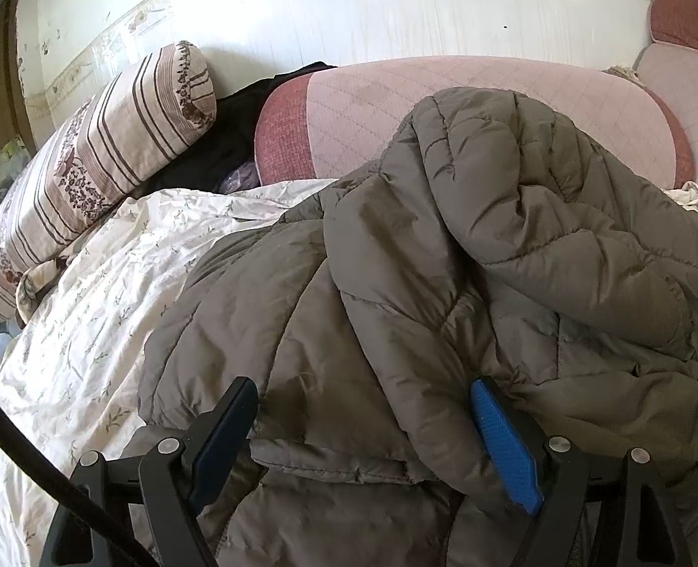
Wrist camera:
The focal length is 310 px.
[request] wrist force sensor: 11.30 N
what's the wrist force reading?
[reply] 11.30 N
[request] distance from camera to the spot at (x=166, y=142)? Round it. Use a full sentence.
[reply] The depth of the spot at (x=166, y=142) is 41cm.
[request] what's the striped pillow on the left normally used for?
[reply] resting your head or back
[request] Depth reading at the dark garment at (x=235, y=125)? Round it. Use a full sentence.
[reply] The dark garment at (x=235, y=125) has a depth from the camera of 48cm.
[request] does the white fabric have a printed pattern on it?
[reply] yes, small sprigs
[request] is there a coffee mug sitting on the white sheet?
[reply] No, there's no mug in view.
